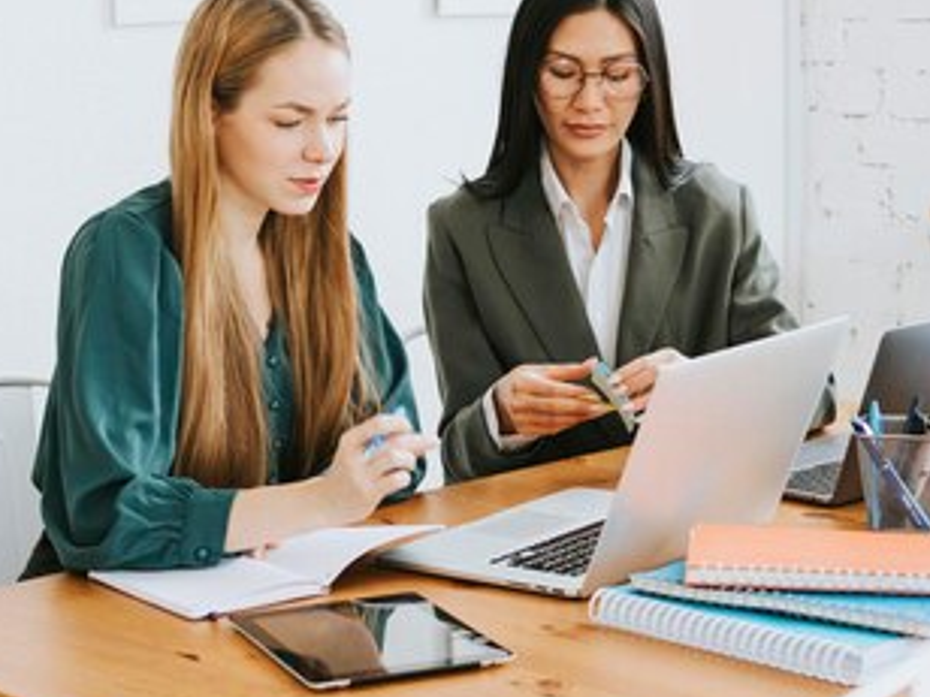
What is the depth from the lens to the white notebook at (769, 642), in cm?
198.0
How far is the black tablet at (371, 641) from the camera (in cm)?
200.0
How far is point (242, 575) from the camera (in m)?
2.205
